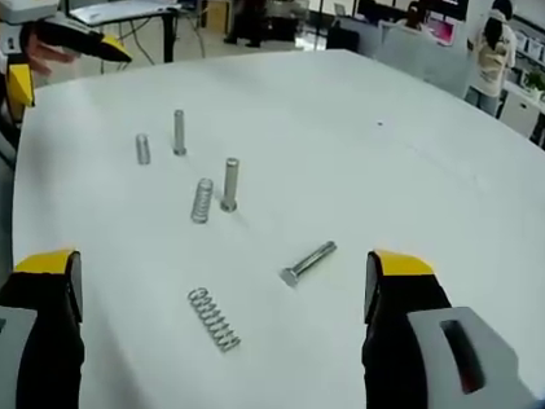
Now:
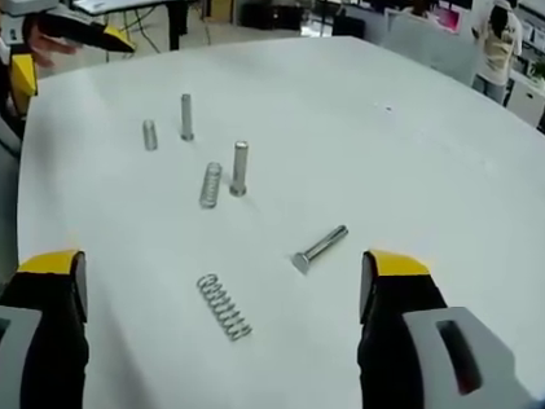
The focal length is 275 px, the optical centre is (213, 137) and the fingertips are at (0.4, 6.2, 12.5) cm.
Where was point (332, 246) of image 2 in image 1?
[320, 261]
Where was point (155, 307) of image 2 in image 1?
[148, 319]
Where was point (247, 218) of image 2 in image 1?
[238, 233]
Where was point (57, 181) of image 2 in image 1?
[52, 194]
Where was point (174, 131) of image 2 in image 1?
[166, 146]
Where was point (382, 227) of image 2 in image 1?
[375, 240]
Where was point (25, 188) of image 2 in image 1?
[19, 198]
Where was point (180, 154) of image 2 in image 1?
[172, 169]
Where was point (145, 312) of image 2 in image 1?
[138, 323]
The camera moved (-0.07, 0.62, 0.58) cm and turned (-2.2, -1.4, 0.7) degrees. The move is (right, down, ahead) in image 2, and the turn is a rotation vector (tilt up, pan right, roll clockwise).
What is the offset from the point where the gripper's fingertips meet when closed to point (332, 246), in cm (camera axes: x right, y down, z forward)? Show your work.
Same point in image 1: (320, 261)
Lens distortion: too large to triangulate
Estimated depth ≈ 20.7 cm
Right of the camera ≈ 10.2 cm
Down from the camera ≈ 9.4 cm
From the fingertips = (right, down, depth) − fingertips = (10.2, 9.4, 20.7) − (0.4, 6.2, 12.5) = (9.8, 3.2, 8.2) cm
Between the fingers? no
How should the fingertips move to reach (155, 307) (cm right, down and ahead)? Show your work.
Same point in image 1: (148, 319)
Lens distortion: too large to triangulate
Estimated depth ≈ 16.3 cm
Right of the camera ≈ -4.1 cm
Down from the camera ≈ 11.9 cm
From the fingertips = (right, down, depth) − fingertips = (-4.1, 11.9, 16.3) − (0.4, 6.2, 12.5) = (-4.5, 5.7, 3.8) cm
Between the fingers? no
